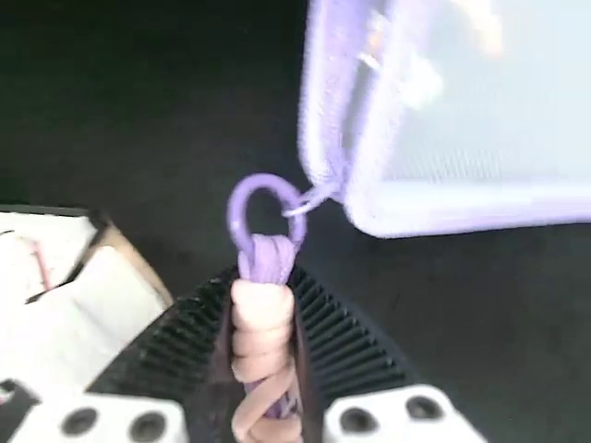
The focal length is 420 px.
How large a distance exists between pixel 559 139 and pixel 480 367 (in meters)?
0.136

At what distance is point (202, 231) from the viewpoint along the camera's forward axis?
0.202 m

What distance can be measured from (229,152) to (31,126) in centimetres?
8.4

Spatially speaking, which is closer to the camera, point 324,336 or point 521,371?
point 324,336

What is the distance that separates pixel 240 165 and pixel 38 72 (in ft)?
0.295

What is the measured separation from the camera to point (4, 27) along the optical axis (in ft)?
0.538

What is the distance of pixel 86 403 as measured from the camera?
3.00 inches

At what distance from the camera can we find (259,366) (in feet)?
0.367

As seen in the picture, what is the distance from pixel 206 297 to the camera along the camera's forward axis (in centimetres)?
11.2

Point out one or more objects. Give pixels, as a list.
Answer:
- zipper cord (265, 254)

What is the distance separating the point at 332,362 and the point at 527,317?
0.617ft

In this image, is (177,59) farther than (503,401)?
No

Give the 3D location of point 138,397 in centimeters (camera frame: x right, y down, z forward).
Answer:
(-3.2, 3.4, 8.1)

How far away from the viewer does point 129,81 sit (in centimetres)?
17.5

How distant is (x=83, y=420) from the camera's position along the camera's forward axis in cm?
7.5

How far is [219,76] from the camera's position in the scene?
176 mm

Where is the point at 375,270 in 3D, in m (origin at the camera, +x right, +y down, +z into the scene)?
(0.038, 0.025, 0.217)

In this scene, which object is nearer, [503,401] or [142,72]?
[142,72]
